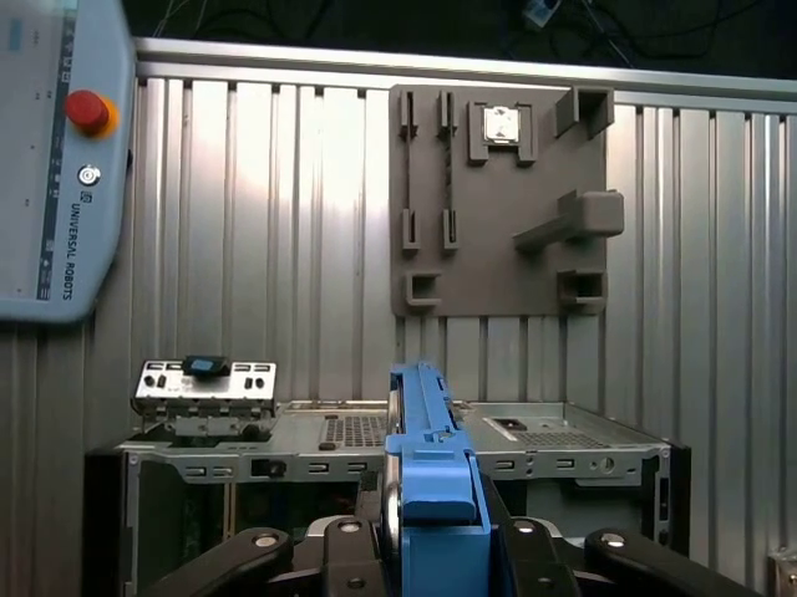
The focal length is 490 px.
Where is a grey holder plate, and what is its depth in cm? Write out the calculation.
Location: (471, 192)
Opposite edges: (506, 88), (506, 315)
Size in pixels = 315 - 88 = 227 px
Physical size ≈ 21.6 cm
Depth = focal length · physical size / size in pixels = 490 · 21.6 / 227 = 46.6 cm
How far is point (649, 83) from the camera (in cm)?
49.5
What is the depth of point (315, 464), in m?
0.283
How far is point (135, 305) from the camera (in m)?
0.443
